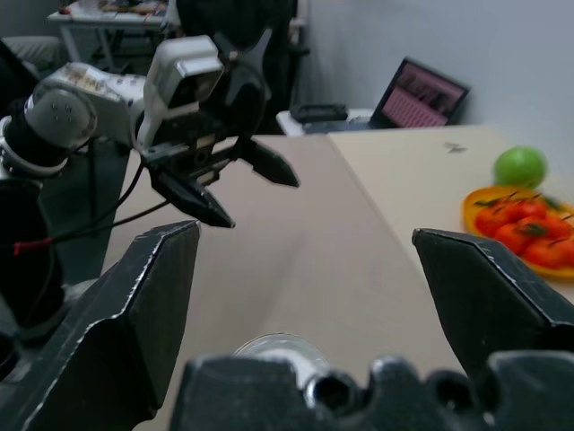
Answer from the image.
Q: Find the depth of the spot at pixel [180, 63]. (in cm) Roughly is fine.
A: I'd say 23 cm.
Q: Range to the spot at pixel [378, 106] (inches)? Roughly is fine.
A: About 46 in from the camera.
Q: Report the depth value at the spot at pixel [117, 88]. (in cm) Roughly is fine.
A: Maybe 33 cm.
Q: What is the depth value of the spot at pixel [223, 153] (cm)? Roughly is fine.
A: Looks like 33 cm.
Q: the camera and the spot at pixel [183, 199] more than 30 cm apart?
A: No.
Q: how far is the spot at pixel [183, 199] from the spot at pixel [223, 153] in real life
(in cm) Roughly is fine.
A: approx 9 cm
